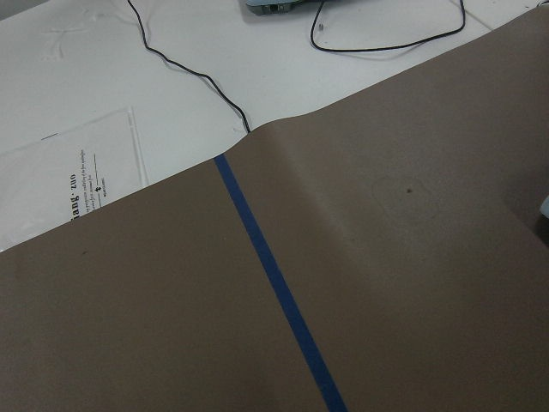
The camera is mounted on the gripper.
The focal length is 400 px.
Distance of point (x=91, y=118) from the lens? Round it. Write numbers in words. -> twenty-three inches
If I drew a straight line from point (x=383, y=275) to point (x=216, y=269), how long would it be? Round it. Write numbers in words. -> five inches
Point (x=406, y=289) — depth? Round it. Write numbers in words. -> ten inches
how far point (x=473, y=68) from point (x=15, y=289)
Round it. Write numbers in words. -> seventeen inches
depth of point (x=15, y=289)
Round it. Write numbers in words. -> thirteen inches
